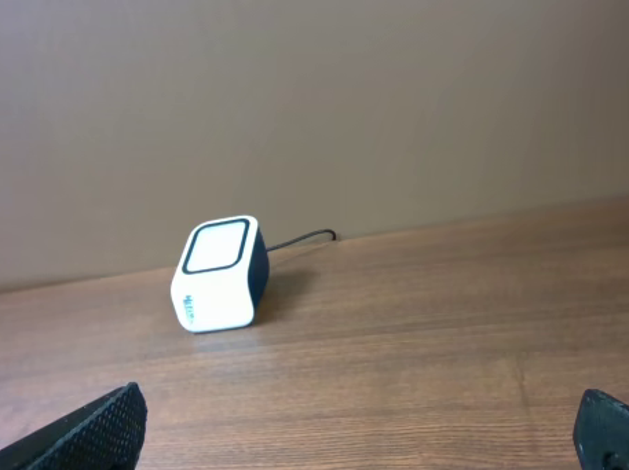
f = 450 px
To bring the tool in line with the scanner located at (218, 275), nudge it left.
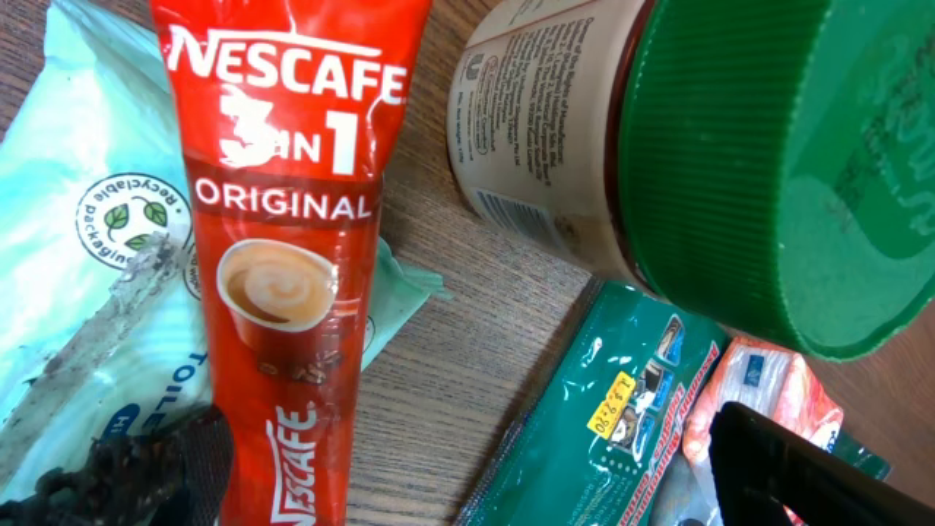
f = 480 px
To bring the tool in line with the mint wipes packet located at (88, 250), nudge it left.
